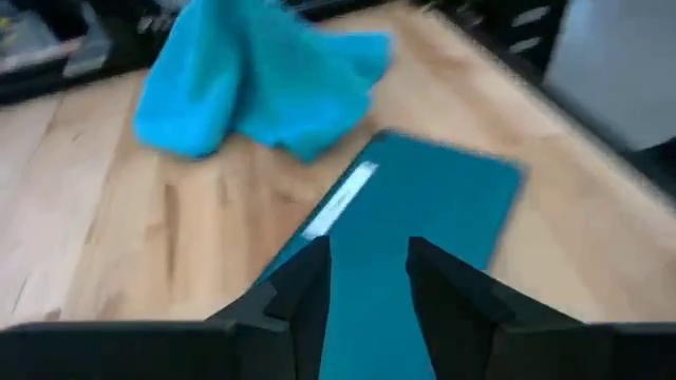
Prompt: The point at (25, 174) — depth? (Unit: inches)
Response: 12.9 inches

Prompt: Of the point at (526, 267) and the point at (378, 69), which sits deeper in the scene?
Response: the point at (378, 69)

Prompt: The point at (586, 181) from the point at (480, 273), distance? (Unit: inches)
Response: 7.7 inches

